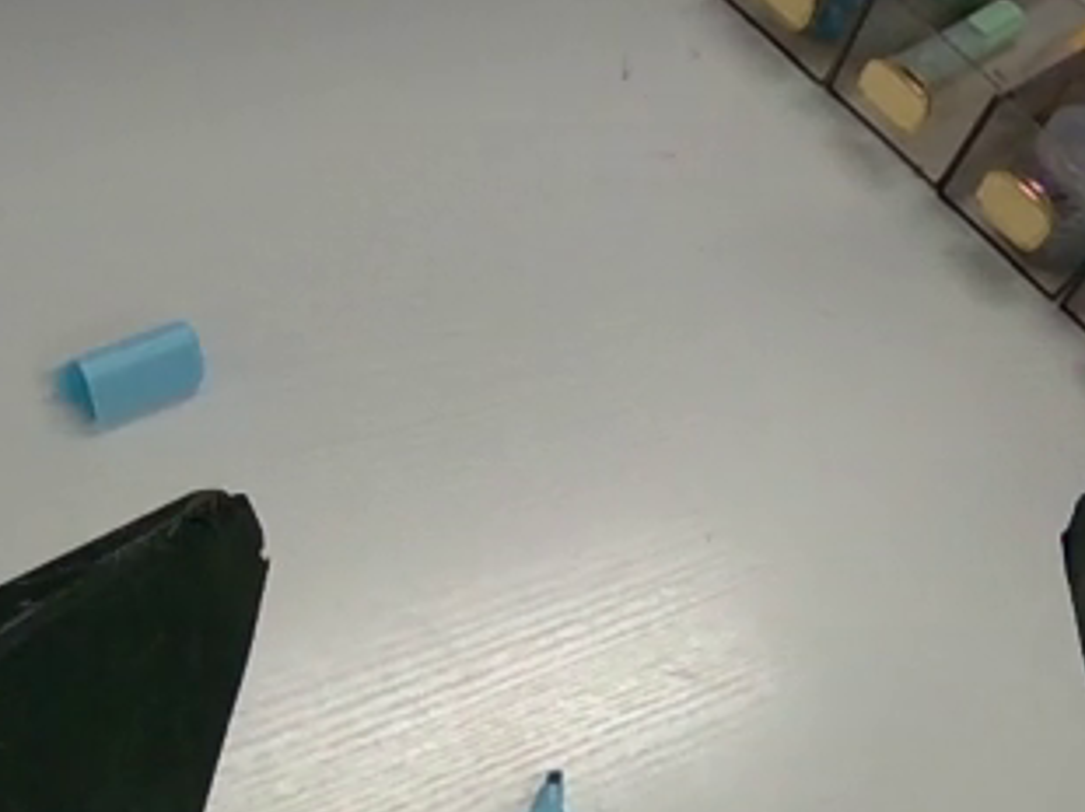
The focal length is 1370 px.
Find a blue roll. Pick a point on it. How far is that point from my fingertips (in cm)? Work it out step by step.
Where the fingertips would meet: pixel (659, 516), depth ≈ 14.9 cm
Blue roll: pixel (148, 372), depth ≈ 44.5 cm
Forward = object depth - fingertip depth = 44.5 - 14.9 = 29.6 cm
Right of the fingertips ≈ -17.8 cm
Down from the fingertips ≈ -1.4 cm
Distance = sqrt(forward^2 + right^2 + down^2) = sqrt(29.6^2 + (-17.8)^2 + (-1.4)^2) = 34.6 cm
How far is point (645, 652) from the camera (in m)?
0.459
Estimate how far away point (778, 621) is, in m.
0.484
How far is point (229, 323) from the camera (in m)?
0.483
